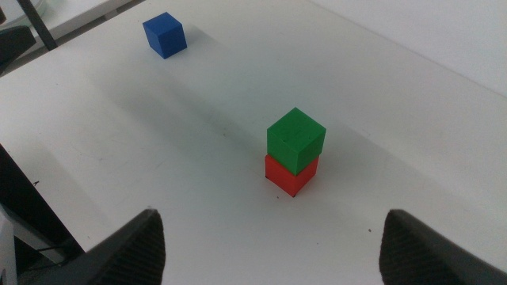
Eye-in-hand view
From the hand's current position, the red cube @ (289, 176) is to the right.
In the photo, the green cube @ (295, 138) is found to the right of the gripper.
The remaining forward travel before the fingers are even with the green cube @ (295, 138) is 28.4 centimetres.
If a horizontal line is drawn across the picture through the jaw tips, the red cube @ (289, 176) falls above it.
